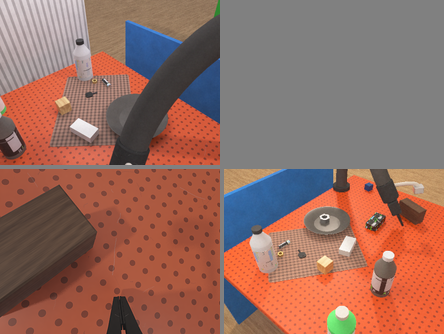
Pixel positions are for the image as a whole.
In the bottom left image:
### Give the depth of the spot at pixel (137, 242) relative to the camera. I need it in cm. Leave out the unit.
16.3

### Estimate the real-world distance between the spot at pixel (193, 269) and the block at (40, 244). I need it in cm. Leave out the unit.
18.7

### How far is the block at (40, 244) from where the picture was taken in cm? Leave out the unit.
8.0

